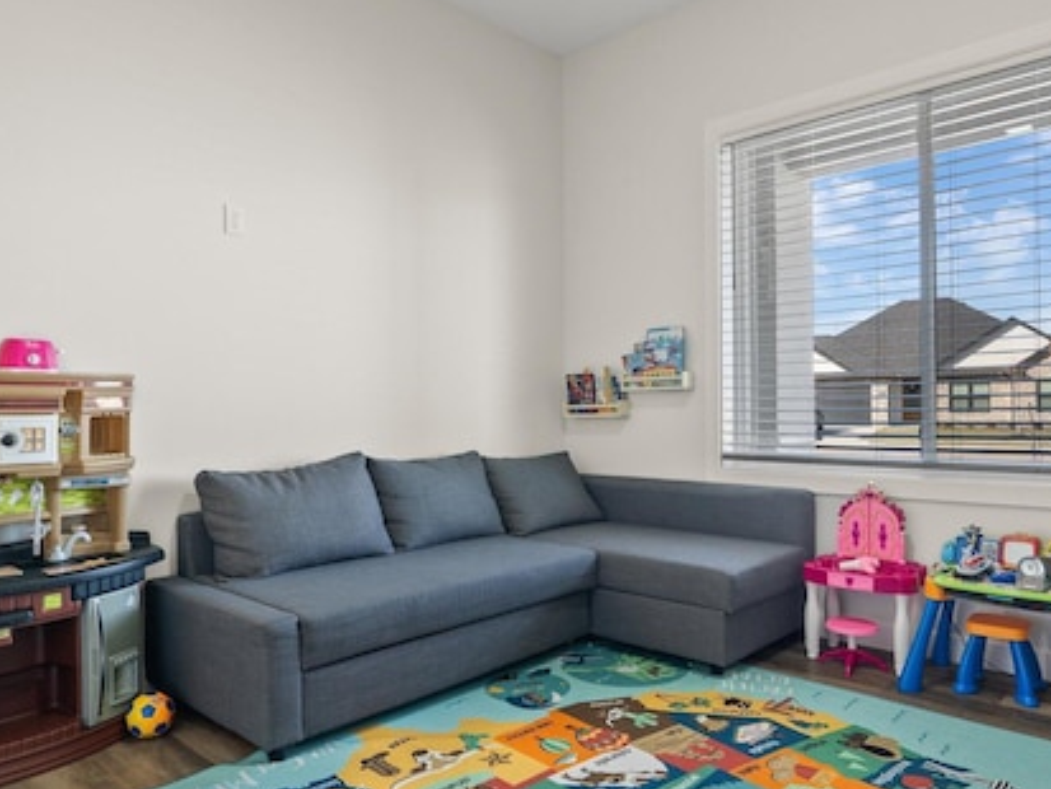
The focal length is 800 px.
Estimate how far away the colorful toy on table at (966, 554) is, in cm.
293.2
